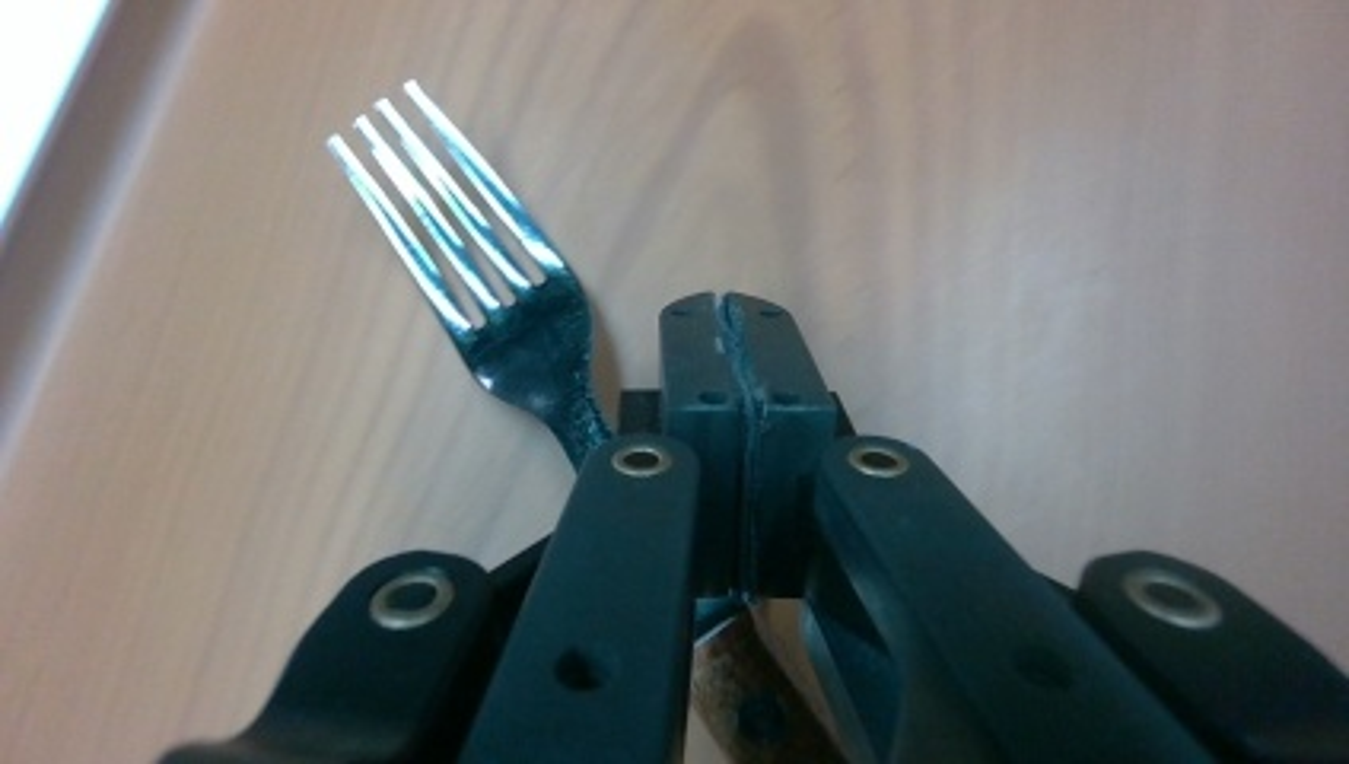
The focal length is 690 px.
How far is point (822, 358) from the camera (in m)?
0.111
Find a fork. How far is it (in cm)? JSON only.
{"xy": [523, 342], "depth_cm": 11.9}
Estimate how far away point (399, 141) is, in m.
0.137
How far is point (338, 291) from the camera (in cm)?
13.1
